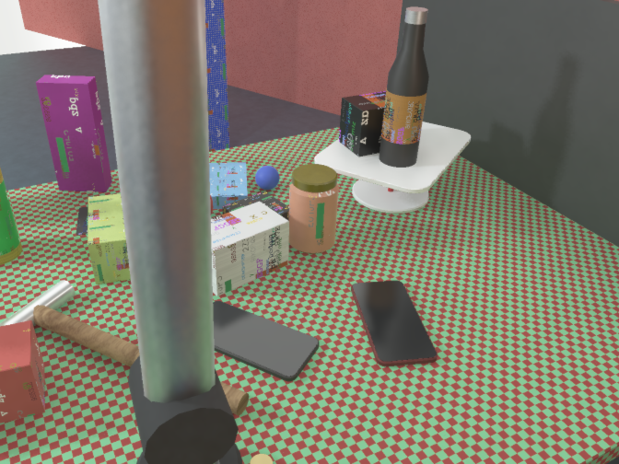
Q: Measure the phone @ (392, 324) to the bottle @ (405, 95), straight line.
A. 8.9 inches
B. 13.4 inches
A: B
Q: Which has more distance from the camera: the box @ (107, 239) or the spot at (81, 80)?
A. the spot at (81, 80)
B. the box @ (107, 239)
A: A
Q: I'm trying to tell which is farther from the camera, the bottle @ (405, 95) or the phone @ (392, 324).
A. the phone
B. the bottle
A: B
